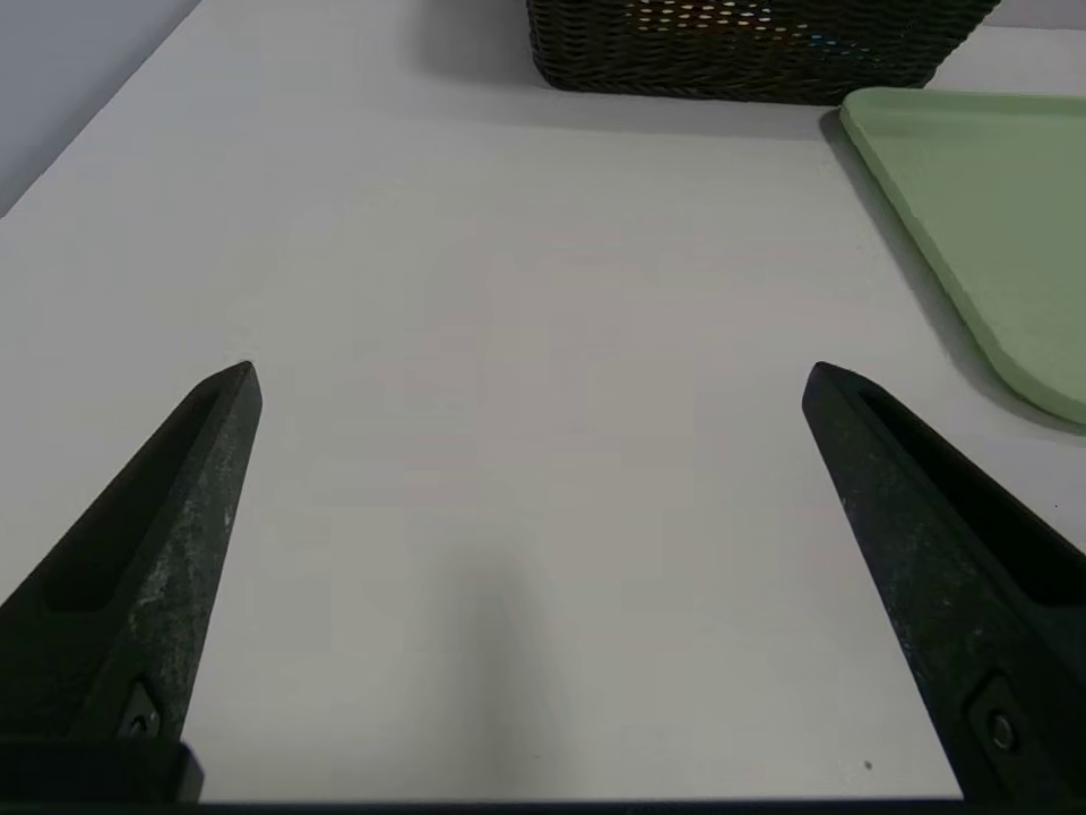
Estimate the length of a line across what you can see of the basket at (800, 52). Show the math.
Actual span ≈ 23.3 cm
Opposite edges: (533, 52), (949, 52)
Apparent span = 949 - 533 = 416 px
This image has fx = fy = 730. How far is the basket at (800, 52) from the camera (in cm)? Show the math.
Distance from the camera = focal length * actual span / apparent span = 730 * 23.3 / 416 = 40.9 cm
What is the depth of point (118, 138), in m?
0.401
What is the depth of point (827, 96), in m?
0.435
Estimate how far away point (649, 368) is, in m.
0.282
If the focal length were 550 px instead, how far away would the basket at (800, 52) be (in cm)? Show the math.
Distance from the camera = focal length * actual span / apparent span = 550 * 23.3 / 416 = 30.8 cm
